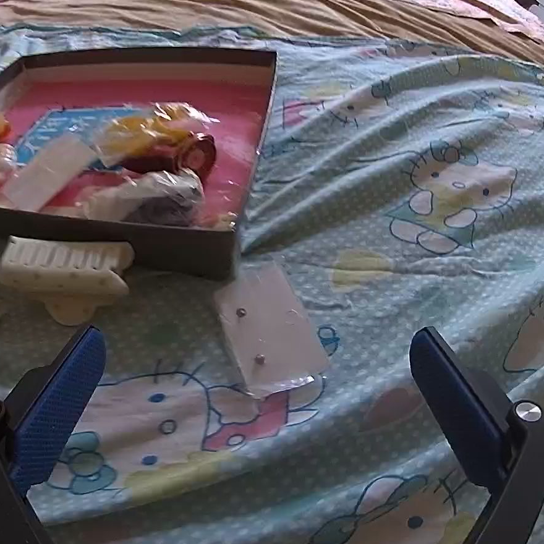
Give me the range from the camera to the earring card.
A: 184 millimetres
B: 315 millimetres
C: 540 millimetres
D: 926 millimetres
A
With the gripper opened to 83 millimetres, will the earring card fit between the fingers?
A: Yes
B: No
A
